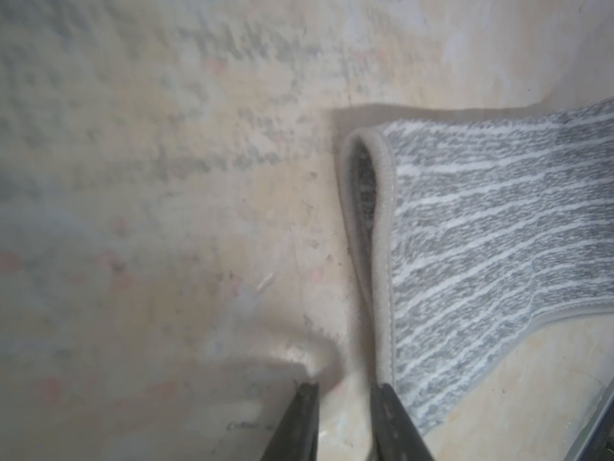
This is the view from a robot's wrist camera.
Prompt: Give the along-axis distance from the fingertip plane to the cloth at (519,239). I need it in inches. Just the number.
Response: 2.7

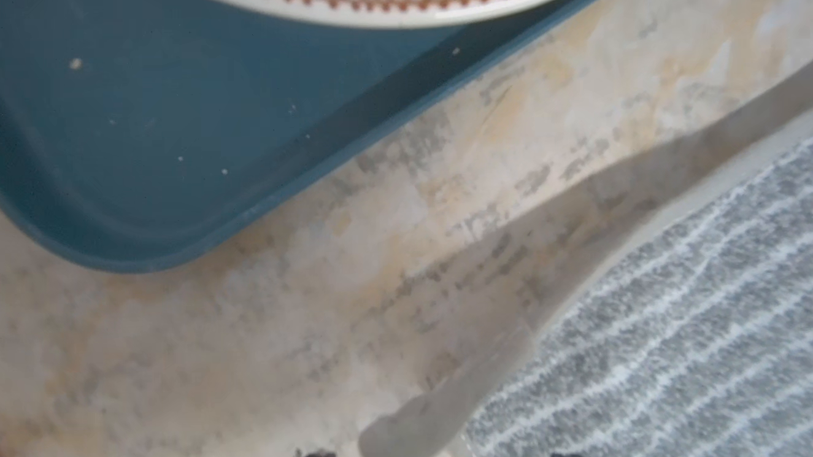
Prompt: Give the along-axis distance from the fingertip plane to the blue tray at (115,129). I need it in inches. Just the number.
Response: 1.7

